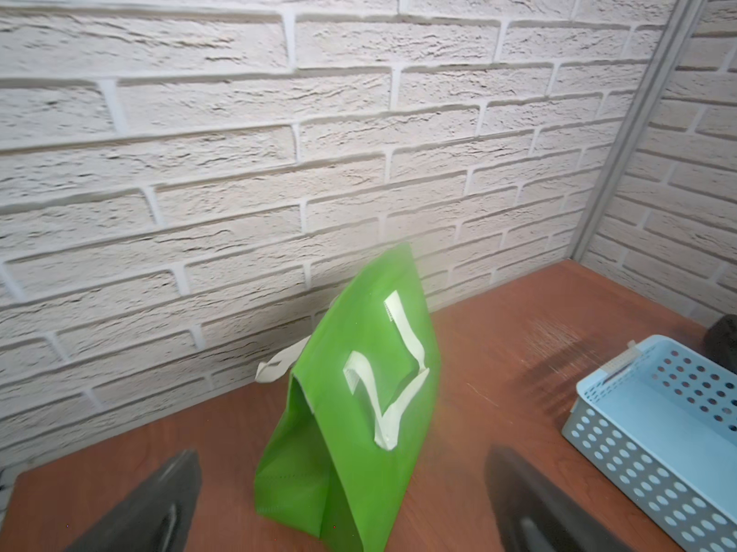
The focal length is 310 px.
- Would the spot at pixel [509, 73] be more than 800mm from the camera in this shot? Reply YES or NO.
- NO
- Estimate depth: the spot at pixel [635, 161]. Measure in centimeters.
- 74.5cm
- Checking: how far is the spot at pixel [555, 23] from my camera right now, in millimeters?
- 501mm
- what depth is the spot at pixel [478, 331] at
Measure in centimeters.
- 61.0cm
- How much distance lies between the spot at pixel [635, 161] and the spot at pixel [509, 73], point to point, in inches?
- 17.7in
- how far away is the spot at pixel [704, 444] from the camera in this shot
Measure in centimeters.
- 45.4cm
